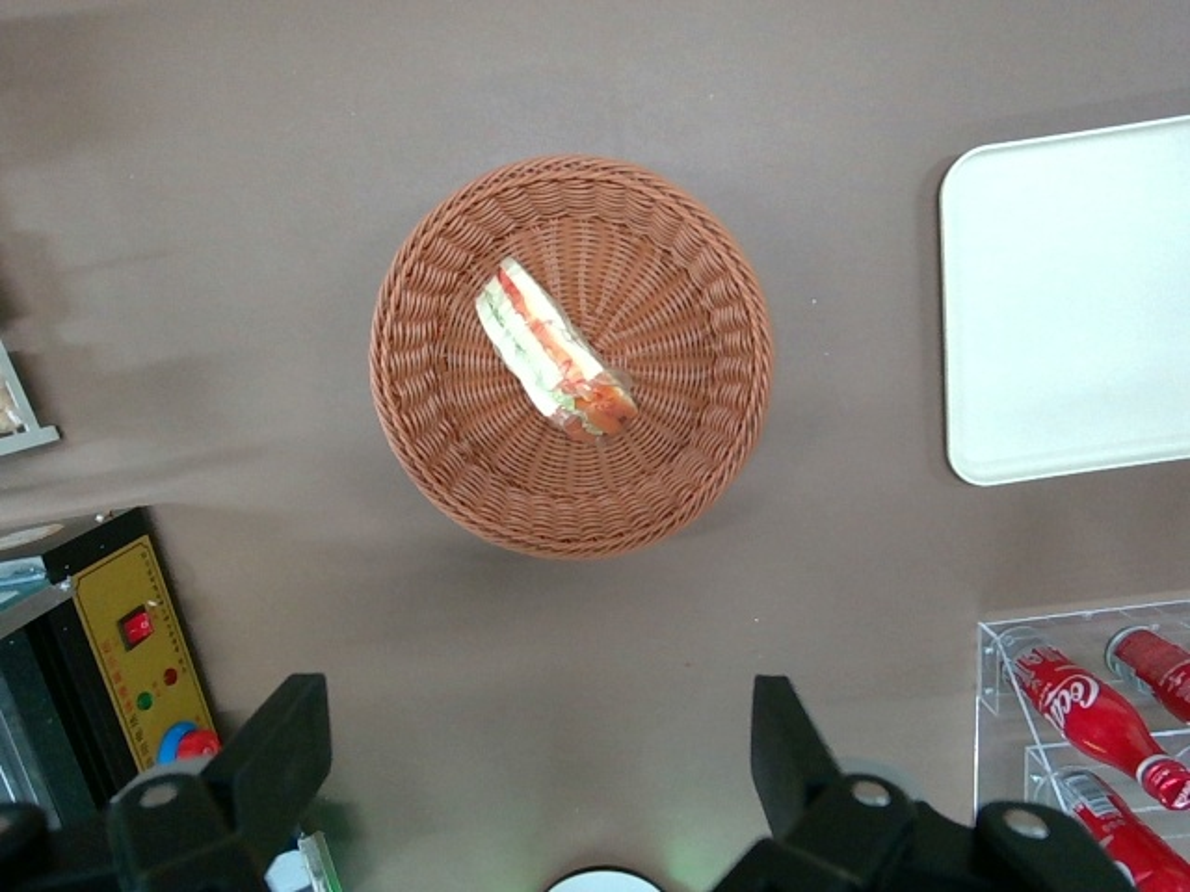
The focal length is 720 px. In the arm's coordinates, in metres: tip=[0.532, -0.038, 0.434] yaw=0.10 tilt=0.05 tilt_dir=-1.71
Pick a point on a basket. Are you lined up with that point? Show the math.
Basket: pixel (634, 259)
Spot straight below the gripper: (584, 428)
Gap right in the picture ≈ 0.038 m
Gap up in the picture ≈ 0.116 m
Picture right, in the arm's axes = (cos(yaw), sin(yaw)) = (cos(0.10), sin(0.10)) = (0.995, 0.100)
Picture up, in the arm's axes = (-sin(yaw), cos(yaw)) = (-0.100, 0.995)
Move = gap right × picture right + gap up × picture up = 0.038 × (0.995, 0.100) + 0.116 × (-0.100, 0.995) = (0.026, 0.119) m
Target = tip + move = (0.532, -0.038) + (0.026, 0.119) = (0.558, 0.081) m
Length of the move = √(0.026² + 0.119²) = 0.122 m
Lined up (within 0.02 m)? 0.122 ≥ 0.02, so no
